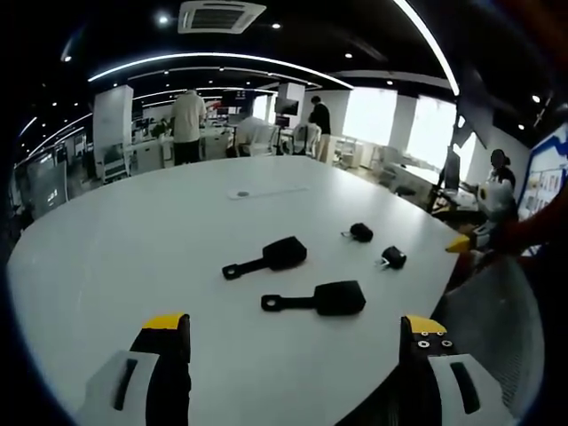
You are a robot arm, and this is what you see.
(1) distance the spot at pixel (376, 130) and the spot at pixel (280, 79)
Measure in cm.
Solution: approximately 327.7 cm
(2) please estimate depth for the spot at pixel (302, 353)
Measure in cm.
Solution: approximately 21.4 cm
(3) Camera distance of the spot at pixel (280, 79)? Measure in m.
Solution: approximately 4.407 m
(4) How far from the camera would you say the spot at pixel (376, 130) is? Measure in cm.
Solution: approximately 394.2 cm
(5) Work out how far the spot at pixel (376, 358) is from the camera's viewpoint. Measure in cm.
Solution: approximately 20.5 cm
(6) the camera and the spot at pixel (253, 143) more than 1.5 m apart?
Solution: yes
